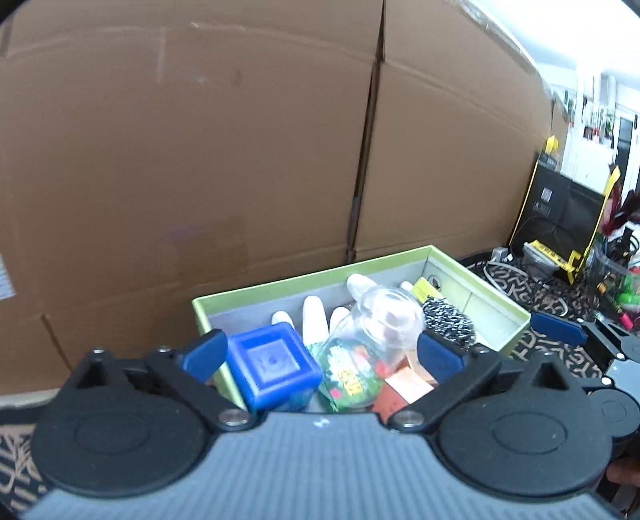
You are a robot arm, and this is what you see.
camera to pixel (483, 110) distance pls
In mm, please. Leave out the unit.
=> 381
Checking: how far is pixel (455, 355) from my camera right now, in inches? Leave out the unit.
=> 3.9
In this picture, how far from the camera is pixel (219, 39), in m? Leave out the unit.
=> 0.186
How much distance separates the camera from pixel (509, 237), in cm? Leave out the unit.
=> 60.1
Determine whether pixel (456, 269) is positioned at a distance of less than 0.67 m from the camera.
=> yes
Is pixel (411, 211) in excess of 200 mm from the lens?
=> yes
